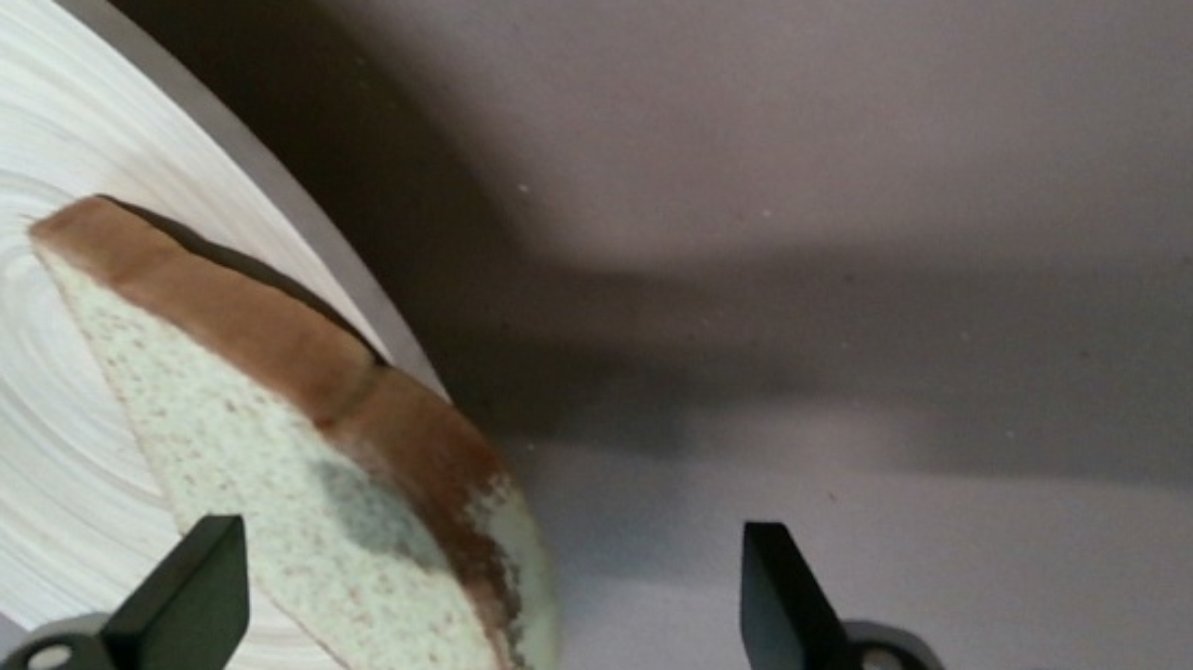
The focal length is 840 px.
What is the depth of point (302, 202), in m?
0.152
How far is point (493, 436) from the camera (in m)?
0.221
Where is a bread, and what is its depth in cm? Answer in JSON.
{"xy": [393, 538], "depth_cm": 15.2}
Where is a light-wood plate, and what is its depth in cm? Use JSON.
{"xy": [14, 98], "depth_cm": 18.9}
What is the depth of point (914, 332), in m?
0.161
